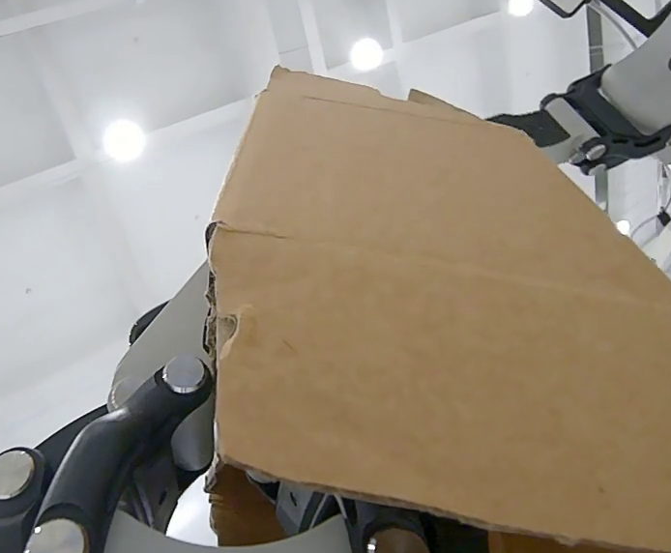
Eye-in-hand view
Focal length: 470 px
distance between point x=82, y=161 and point x=131, y=240 (meters): 0.75
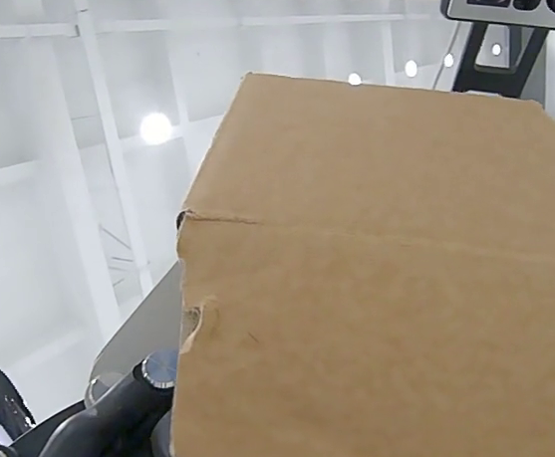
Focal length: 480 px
distance between point x=149, y=21 and point x=101, y=41 (meters): 0.49
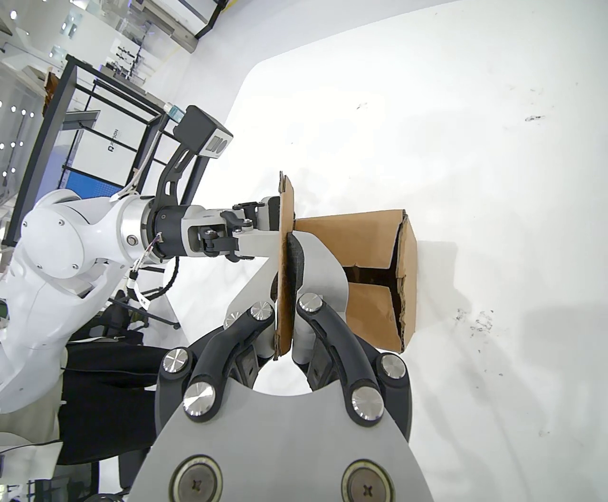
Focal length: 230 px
distance between point x=308, y=202 and point x=141, y=67 (meters): 4.99
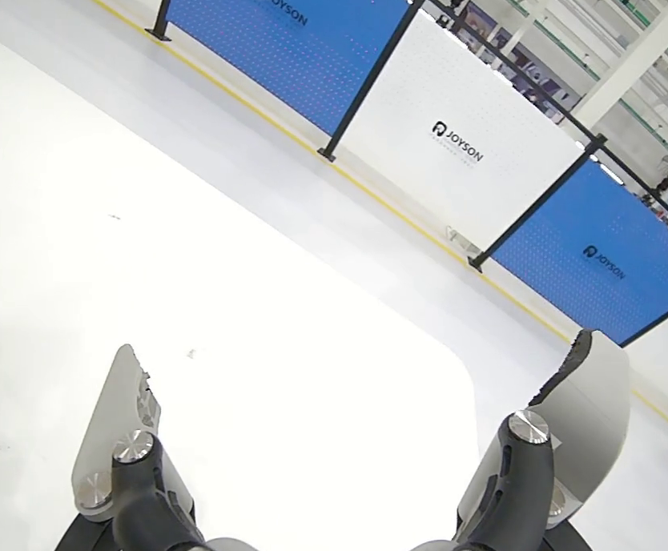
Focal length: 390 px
distance between point x=103, y=46 and point x=334, y=159 (meters): 1.46
